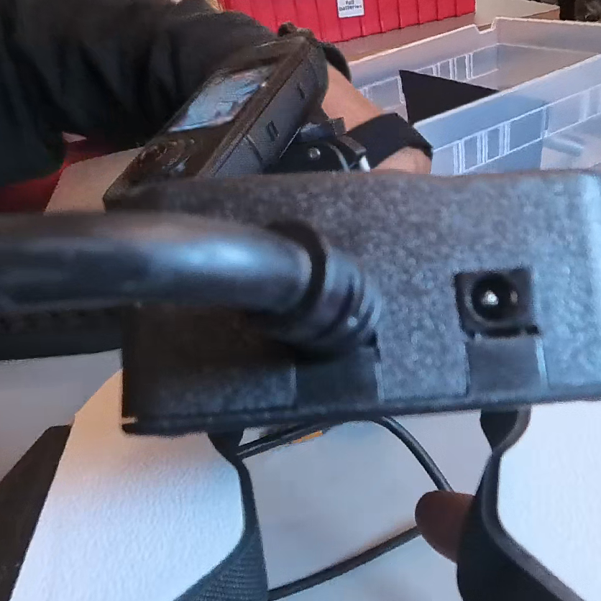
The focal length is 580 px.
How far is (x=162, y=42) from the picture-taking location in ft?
1.14

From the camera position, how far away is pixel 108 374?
0.41 metres

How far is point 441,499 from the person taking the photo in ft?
0.46

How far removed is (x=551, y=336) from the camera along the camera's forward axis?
0.183 feet

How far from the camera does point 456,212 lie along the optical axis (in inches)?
2.32

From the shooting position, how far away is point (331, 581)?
0.24m

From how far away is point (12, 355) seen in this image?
450 mm

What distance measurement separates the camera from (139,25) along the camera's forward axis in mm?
357
